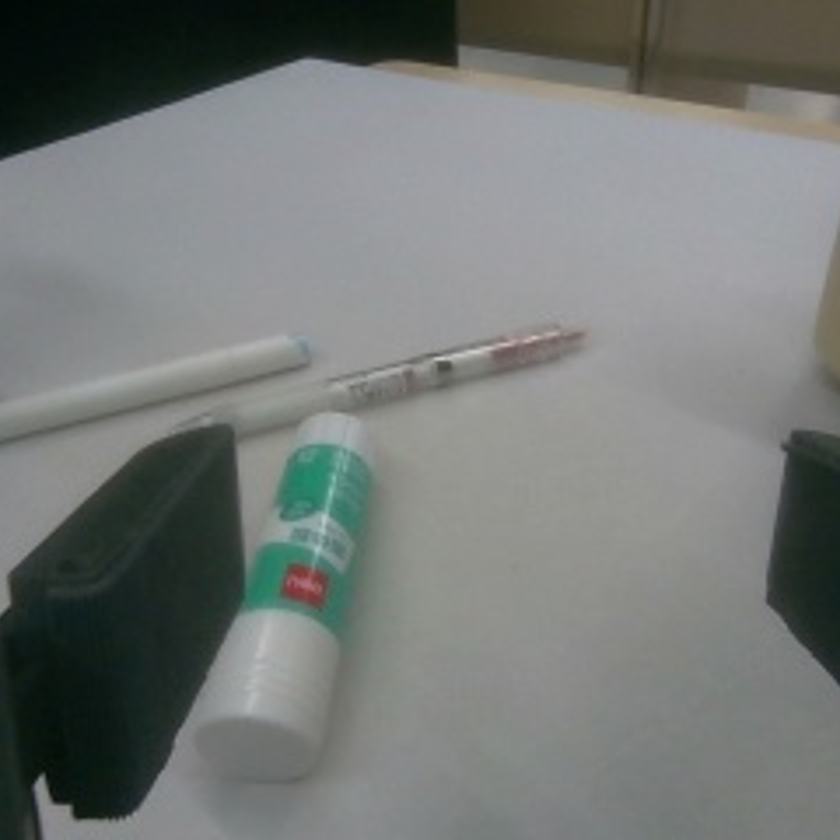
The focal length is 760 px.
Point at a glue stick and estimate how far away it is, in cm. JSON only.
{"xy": [260, 719], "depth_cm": 14.6}
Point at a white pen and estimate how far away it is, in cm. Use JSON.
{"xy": [362, 390], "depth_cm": 25.6}
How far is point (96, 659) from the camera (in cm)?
6.5
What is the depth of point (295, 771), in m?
0.158
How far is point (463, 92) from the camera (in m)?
0.535
